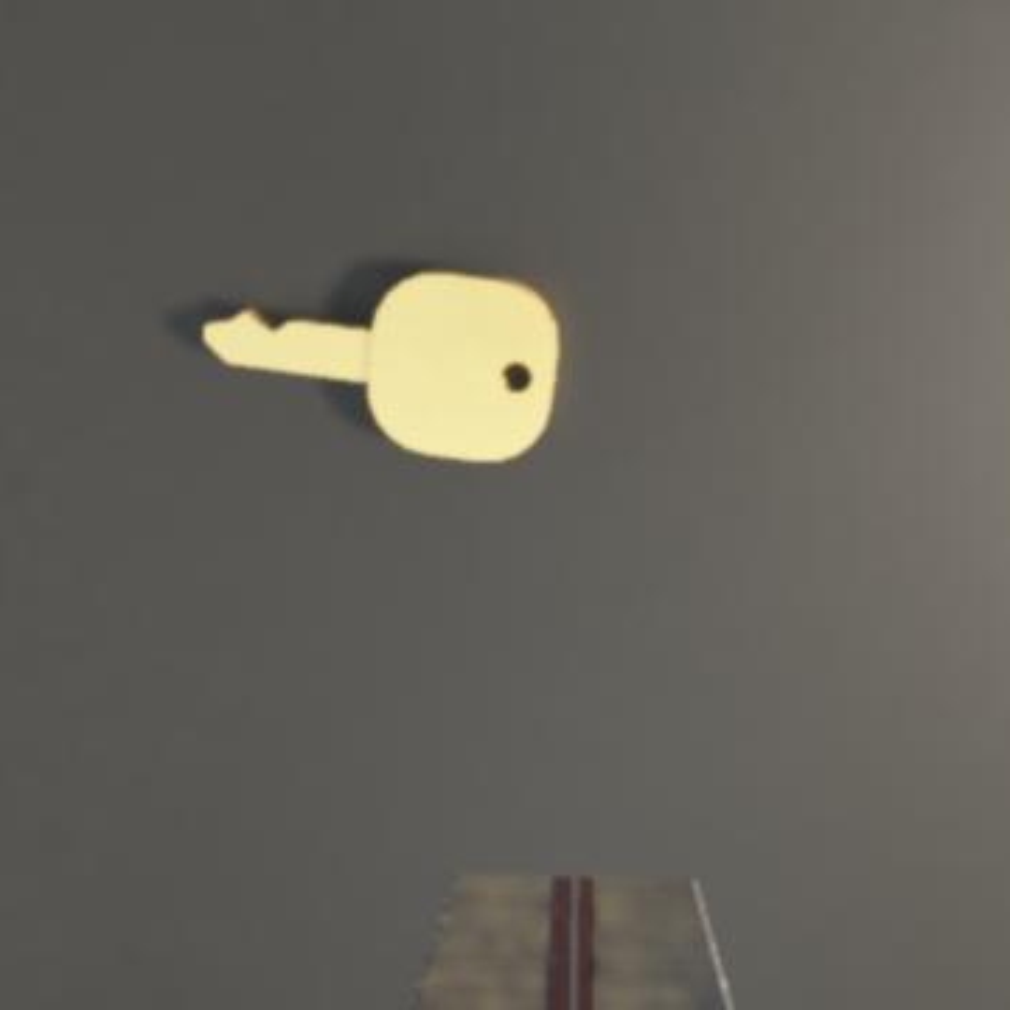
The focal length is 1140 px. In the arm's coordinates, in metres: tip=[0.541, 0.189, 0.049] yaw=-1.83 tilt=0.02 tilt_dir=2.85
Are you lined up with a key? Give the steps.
Key: pixel (425, 360)
Spot straight below the gripper: (583, 625)
Error right in the image ≈ -0.019 m
Error up in the image ≈ 0.038 m
Image right, in the arm's axes = (cos(yaw), sin(yaw)) = (cos(-1.83), sin(-1.83)) = (-0.256, -0.967)
Image up, in the arm's axes = (-sin(yaw), cos(yaw)) = (0.967, -0.256)
Move = error right * image right + error up * image up = -0.019 * (-0.256, -0.967) + 0.038 * (0.967, -0.256) = (0.042, 0.009) m
Target = tip + move = (0.541, 0.189) + (0.042, 0.009) = (0.583, 0.198) m
Length of the move = sqrt(0.042^2 + 0.009^2) = 0.043 m
Lined up (within 0.02 m)? 0.043 >= 0.02, so no
